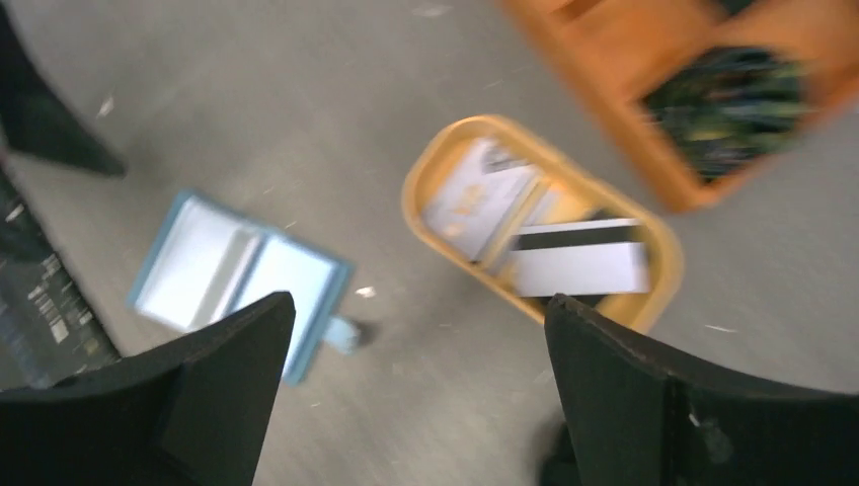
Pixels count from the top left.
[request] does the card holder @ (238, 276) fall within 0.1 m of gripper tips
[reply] No
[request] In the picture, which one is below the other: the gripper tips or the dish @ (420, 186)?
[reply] The gripper tips appear below the dish @ (420, 186) in the picture.
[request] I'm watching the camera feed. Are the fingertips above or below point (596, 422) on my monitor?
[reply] In the image, the fingertips are above point (596, 422).
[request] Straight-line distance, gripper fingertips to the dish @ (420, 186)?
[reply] About 0.196 m straight-line.
